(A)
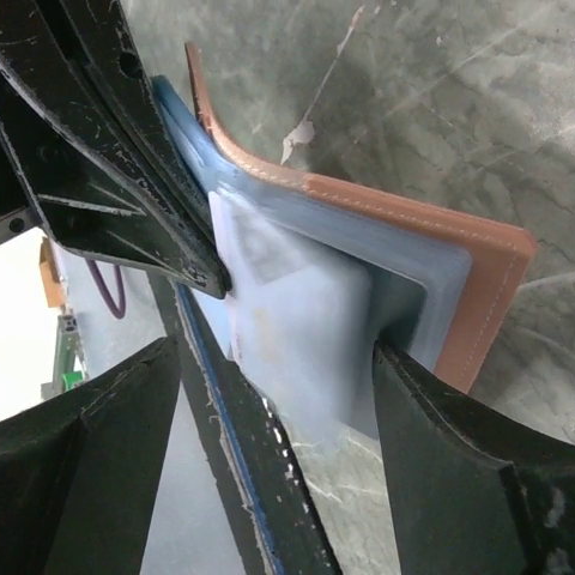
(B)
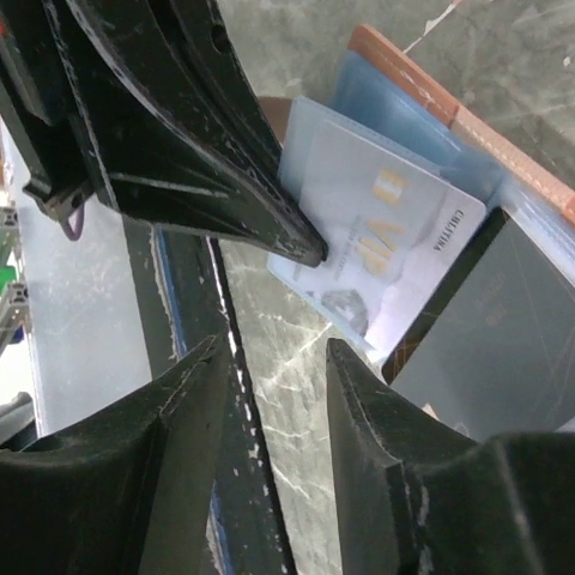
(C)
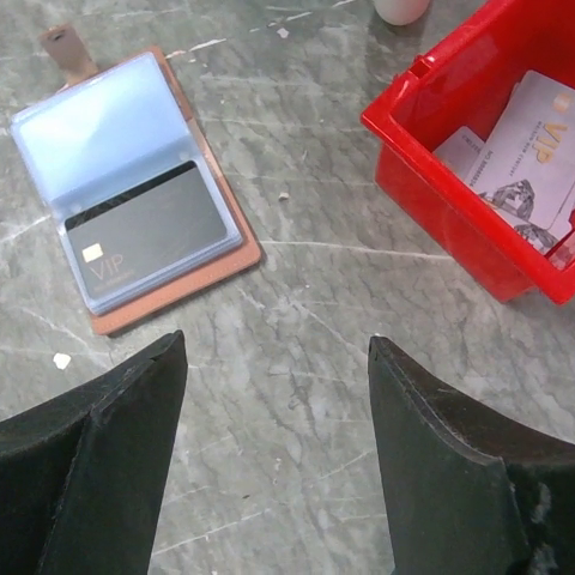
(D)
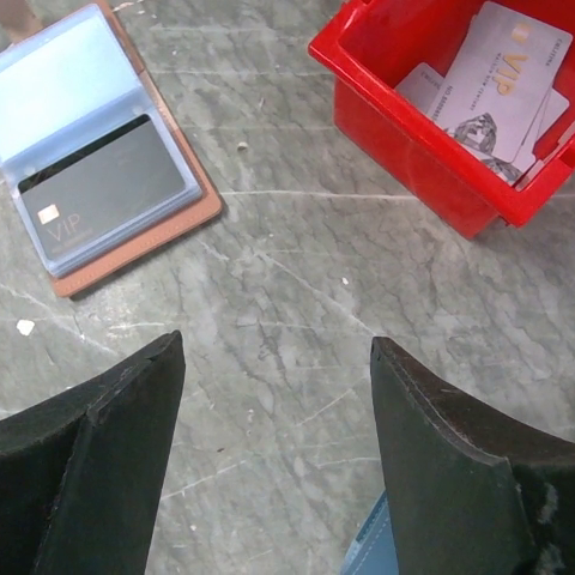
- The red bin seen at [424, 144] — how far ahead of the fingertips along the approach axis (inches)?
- Approximately 4.0in
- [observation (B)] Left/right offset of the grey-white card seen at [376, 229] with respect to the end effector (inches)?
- 1.3in right
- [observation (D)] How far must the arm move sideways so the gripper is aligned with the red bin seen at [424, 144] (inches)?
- 2.4in right
